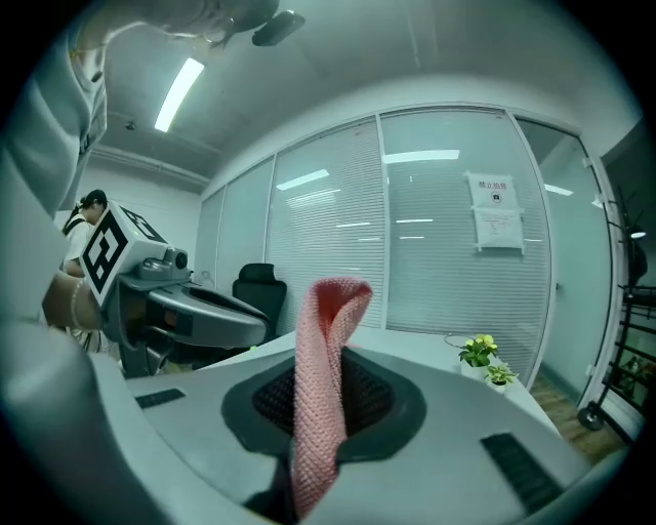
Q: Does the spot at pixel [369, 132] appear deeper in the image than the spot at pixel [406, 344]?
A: Yep.
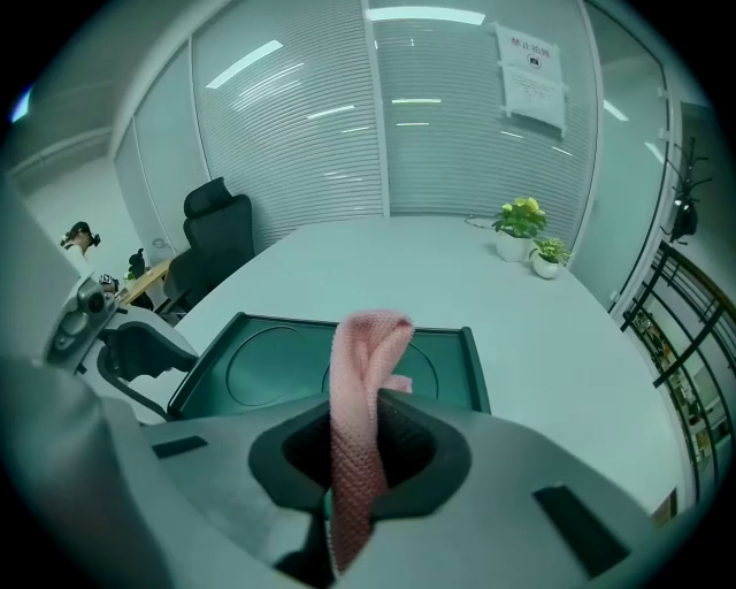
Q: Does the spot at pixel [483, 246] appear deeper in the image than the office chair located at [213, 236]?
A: Nope.
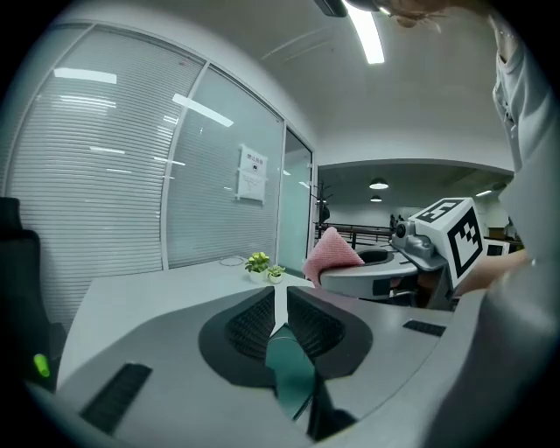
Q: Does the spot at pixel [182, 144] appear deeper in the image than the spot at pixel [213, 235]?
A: Nope.
